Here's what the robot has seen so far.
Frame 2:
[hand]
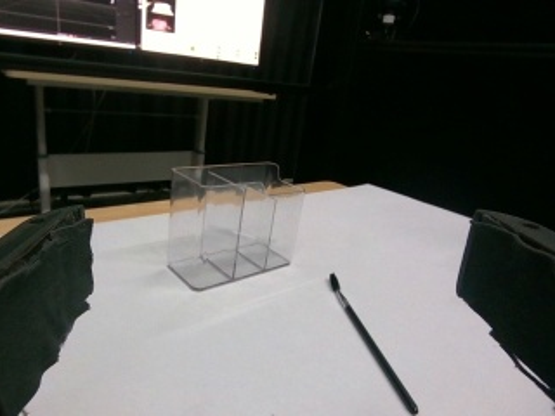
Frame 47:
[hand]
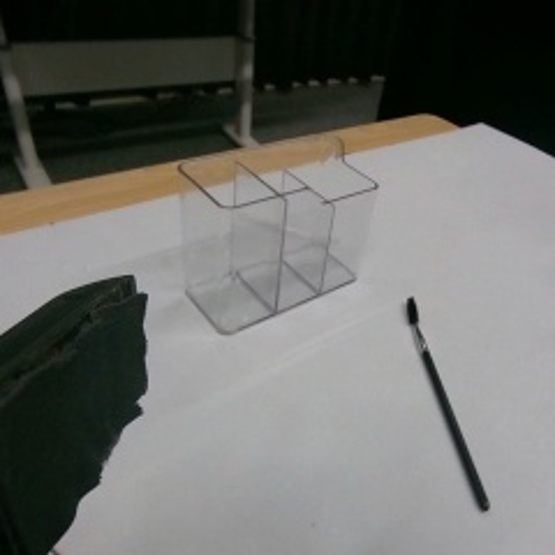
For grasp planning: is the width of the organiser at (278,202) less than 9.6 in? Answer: Yes.
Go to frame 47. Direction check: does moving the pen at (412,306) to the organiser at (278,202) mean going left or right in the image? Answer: Left.
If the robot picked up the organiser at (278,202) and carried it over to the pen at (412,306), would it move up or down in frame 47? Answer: Down.
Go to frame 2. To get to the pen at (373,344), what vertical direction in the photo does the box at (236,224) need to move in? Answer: Down.
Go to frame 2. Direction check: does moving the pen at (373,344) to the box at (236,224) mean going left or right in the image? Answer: Left.
